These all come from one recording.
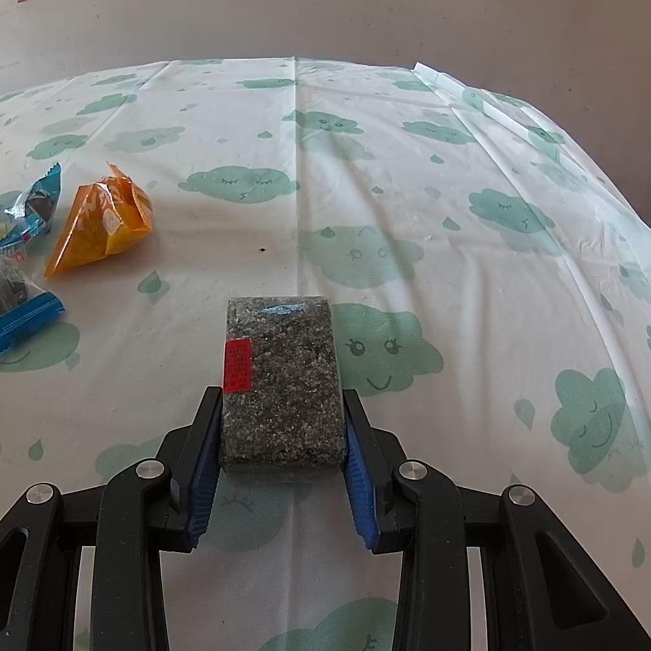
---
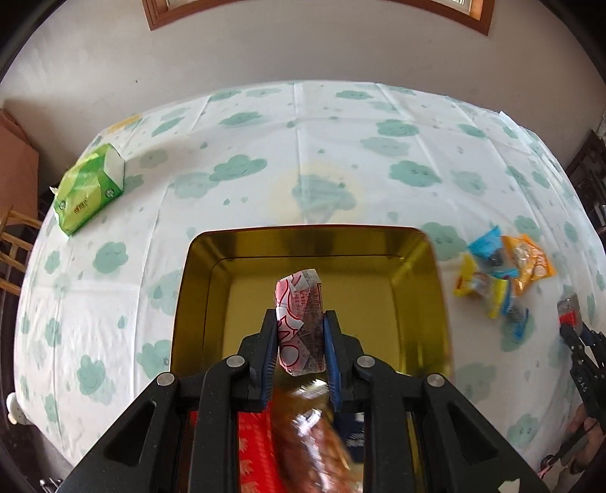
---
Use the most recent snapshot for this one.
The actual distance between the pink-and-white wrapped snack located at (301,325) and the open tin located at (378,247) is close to 4 inches.
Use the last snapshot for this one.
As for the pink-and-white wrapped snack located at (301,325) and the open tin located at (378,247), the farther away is the open tin.
